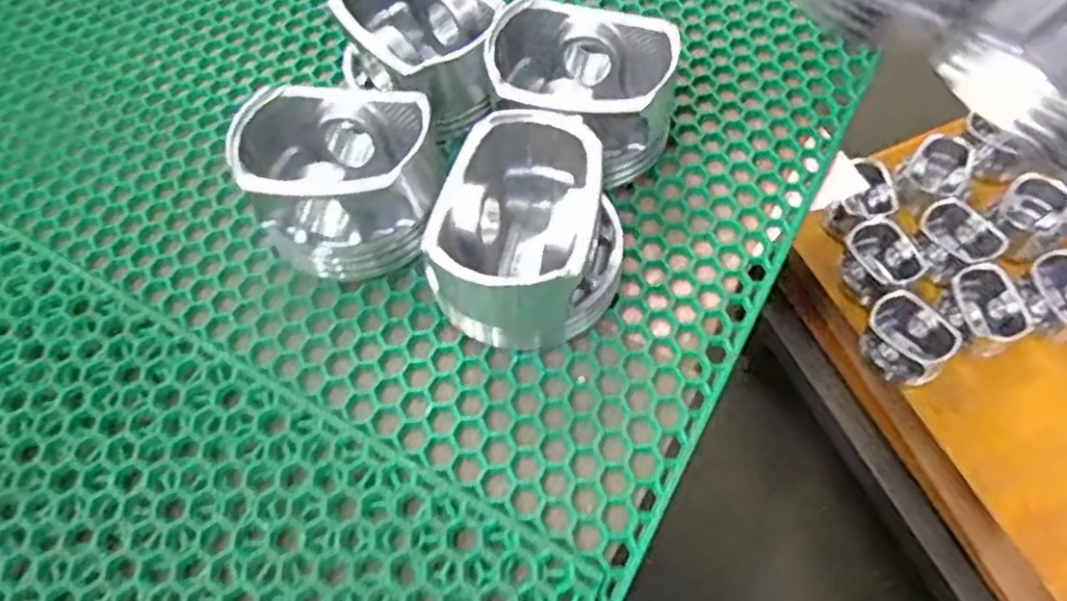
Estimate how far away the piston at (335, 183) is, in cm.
30.0
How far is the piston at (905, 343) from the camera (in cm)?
69.7
